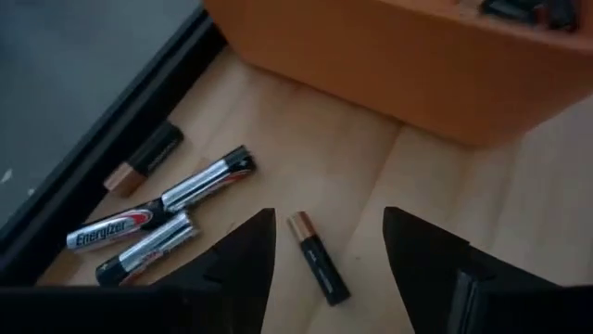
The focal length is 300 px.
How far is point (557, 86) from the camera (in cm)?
9.1
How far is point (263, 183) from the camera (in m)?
0.156
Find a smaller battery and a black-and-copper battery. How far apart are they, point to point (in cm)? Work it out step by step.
Smaller battery: at (128, 263), depth ≈ 13.6 cm
Black-and-copper battery: at (334, 289), depth ≈ 12.8 cm
Gap across the image ≈ 9.4 cm
Depth gap = 13.6 - 12.8 = 0.8 cm
Straight-line distance = √(gap across the image² + depth gap²) = √(9.4² + 0.8²) = 9.4 cm
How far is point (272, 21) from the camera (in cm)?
13.3
